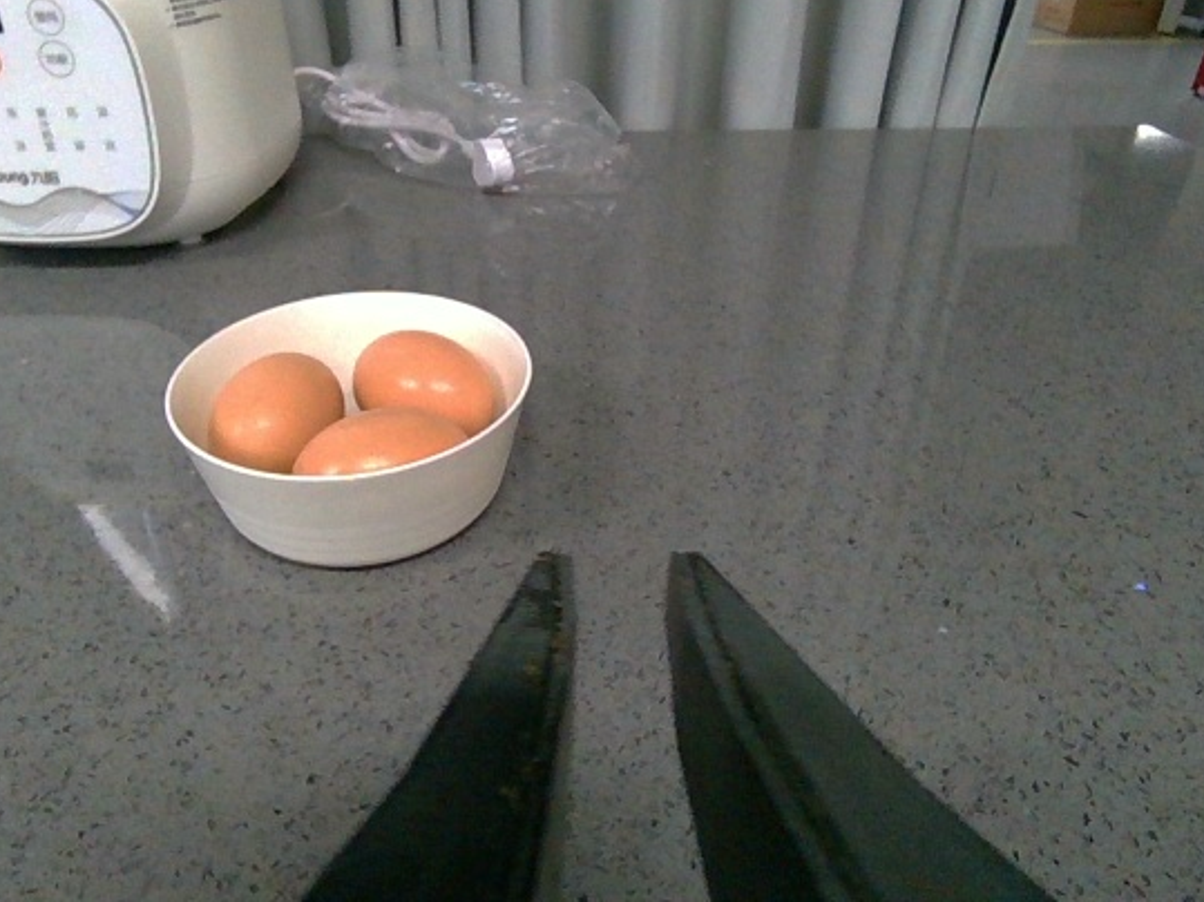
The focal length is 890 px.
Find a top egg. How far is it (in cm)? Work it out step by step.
Position in the image: (407, 367)
Endpoints: (358, 361), (495, 396)
Size in the image = √((495 - 358)² + (396 - 361)²) = 141 px
True size ≈ 5.0 cm
Depth = focal length · true size / size in the image = 890 · 5.0 / 141 = 31.6 cm
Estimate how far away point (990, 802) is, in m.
0.207
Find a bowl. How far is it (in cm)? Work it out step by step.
Position in the image: (354, 521)
Endpoints: (173, 428), (514, 428)
Size in the image = 514 - 173 = 341 px
True size ≈ 10.3 cm
Depth = focal length · true size / size in the image = 890 · 10.3 / 341 = 26.9 cm
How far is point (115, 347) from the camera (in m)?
0.403
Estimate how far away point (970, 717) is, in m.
0.226
